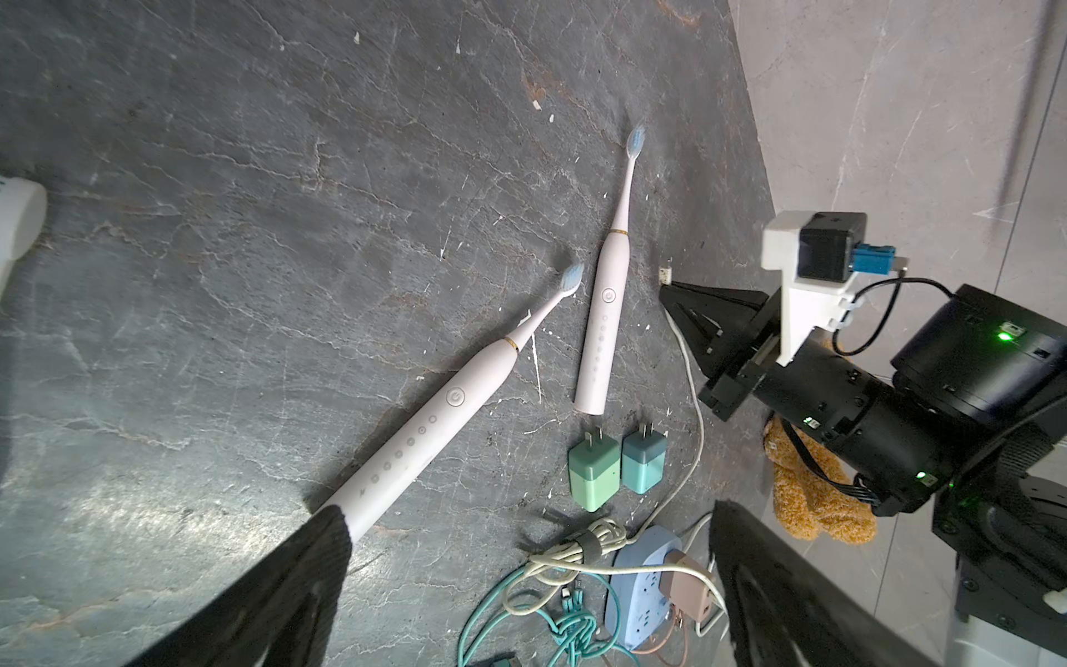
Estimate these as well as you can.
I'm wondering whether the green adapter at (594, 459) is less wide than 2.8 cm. No.
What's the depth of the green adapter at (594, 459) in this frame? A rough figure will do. Approximately 30 cm.
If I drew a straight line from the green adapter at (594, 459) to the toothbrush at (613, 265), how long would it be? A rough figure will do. Approximately 15 cm.
